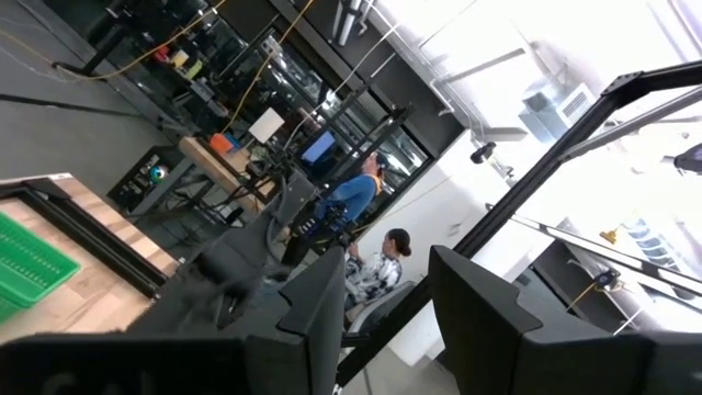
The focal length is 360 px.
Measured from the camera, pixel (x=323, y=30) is thirteen feet away.
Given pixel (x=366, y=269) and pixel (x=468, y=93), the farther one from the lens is pixel (x=468, y=93).
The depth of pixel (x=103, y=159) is nine feet.
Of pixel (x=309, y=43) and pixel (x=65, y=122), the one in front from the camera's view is pixel (x=65, y=122).
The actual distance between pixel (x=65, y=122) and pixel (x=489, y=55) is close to twelve feet.
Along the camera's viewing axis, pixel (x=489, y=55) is eleven feet out.
